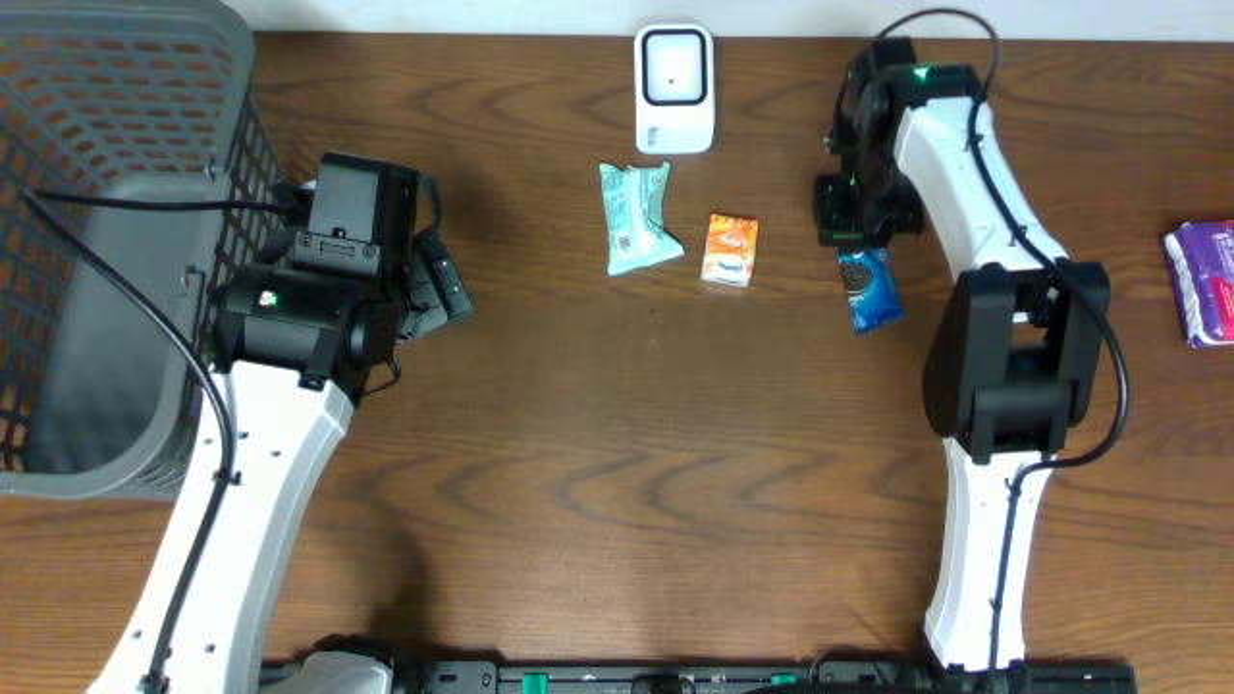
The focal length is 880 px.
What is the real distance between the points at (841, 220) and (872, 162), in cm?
8.9
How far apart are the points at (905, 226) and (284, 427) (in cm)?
62.6
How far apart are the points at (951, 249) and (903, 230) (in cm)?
22.5
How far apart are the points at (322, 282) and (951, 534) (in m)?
0.486
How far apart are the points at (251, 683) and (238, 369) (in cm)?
15.3
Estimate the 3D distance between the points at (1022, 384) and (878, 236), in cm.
31.8
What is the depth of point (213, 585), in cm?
40.4
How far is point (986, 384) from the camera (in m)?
0.570
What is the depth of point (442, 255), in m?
0.633
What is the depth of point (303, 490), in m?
0.454
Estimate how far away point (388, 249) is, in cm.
53.0
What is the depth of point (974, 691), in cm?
67.7
